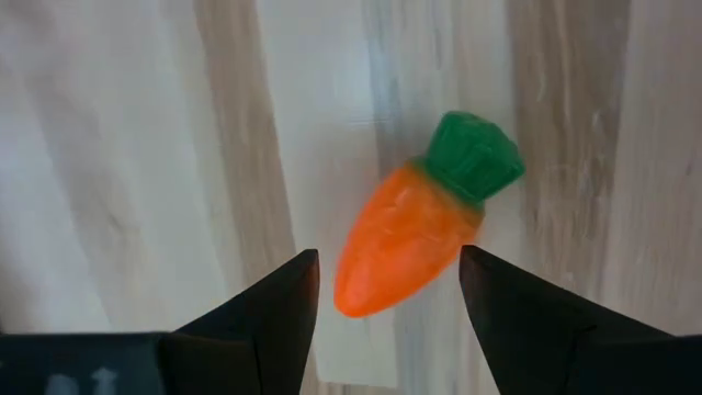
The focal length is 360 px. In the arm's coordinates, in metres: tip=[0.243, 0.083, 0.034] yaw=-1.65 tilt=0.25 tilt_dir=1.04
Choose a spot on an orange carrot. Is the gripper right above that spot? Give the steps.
Orange carrot: at (408, 238)
Going straight down, the gripper lands at: (392, 248)
Offset right in the picture ≈ 0.005 m
Offset up in the picture ≈ 0.004 m
Picture right, in the arm's axes = (cos(yaw), sin(yaw)) = (cos(-1.65), sin(-1.65)) = (-0.079, -0.997)
Picture up, in the arm's axes = (-sin(yaw), cos(yaw)) = (0.997, -0.079)
Move = offset right · picture right + offset up · picture up = 0.005 · (-0.079, -0.997) + 0.004 · (0.997, -0.079) = (0.004, -0.005) m
Goal = tip + move = (0.243, 0.083) + (0.004, -0.005) = (0.247, 0.078) m
Length of the move = √(0.004² + (-0.005)²) = 0.006 m
Lined up (within 0.02 m)? 0.006 < 0.02, so yes
